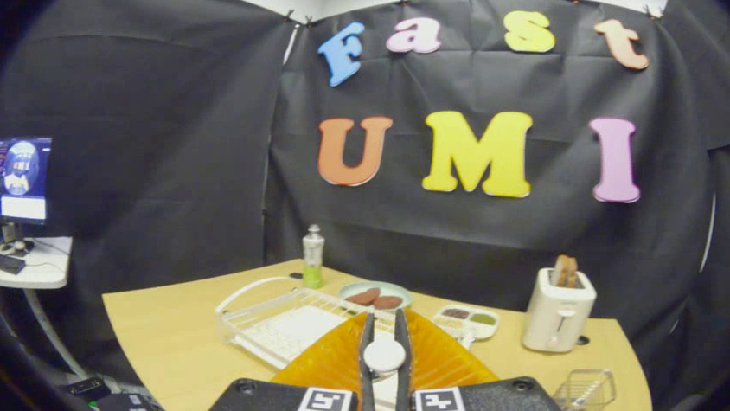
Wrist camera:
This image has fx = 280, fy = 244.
Input: In three-dimensional space, how far apart are point (195, 82) and point (279, 125)?
Output: 0.458 m
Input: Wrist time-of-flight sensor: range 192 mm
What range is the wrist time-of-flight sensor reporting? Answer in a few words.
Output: 192 mm
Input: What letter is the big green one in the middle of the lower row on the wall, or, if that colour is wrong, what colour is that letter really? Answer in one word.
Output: Yellow
Input: Which is farther from the spot the photo was taken from, point (370, 242) or the wooden table @ (171, 336)?
Output: point (370, 242)
Input: Taking depth into account, what's the distance between point (598, 102) and point (264, 243)?
Output: 1.481 m
Input: Find the real distance, not the image one, between the wooden table @ (171, 336) and point (370, 242).
Output: 0.758 m
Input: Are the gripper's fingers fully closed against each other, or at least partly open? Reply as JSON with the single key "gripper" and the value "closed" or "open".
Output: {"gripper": "open"}
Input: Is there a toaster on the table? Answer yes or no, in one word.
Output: Yes
